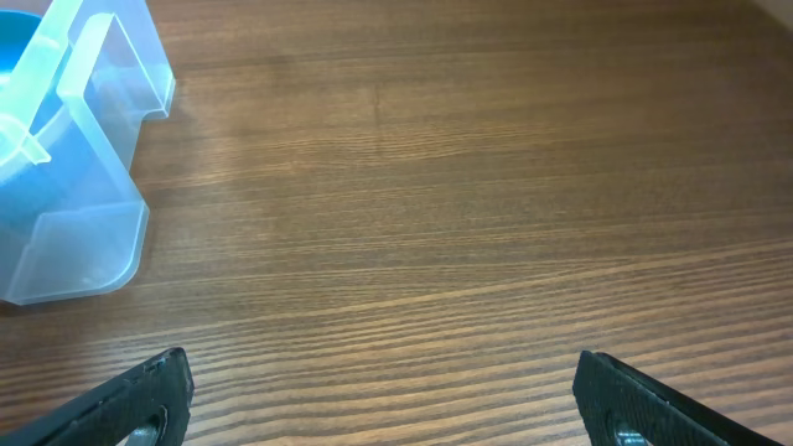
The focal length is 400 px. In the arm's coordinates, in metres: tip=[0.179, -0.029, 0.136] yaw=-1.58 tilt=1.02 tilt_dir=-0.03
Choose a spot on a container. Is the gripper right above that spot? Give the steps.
Container: pixel (87, 76)
Going straight down, the gripper lands at: (384, 437)
Offset right in the image ≈ -0.179 m
Offset up in the image ≈ 0.174 m
Image right, in the arm's axes = (cos(yaw), sin(yaw)) = (cos(-1.58), sin(-1.58)) = (-0.009, -1.000)
Image up, in the arm's axes = (-sin(yaw), cos(yaw)) = (1.000, -0.009)
Move = offset right × image right + offset up × image up = -0.179 × (-0.009, -1.000) + 0.174 × (1.000, -0.009) = (0.176, 0.177) m
Goal = tip + move = (0.179, -0.029) + (0.176, 0.177) = (0.355, 0.148) m
Distance to move = √(0.176² + 0.177²) = 0.250 m
Lined up (within 0.02 m)? 0.250 ≥ 0.02, so no
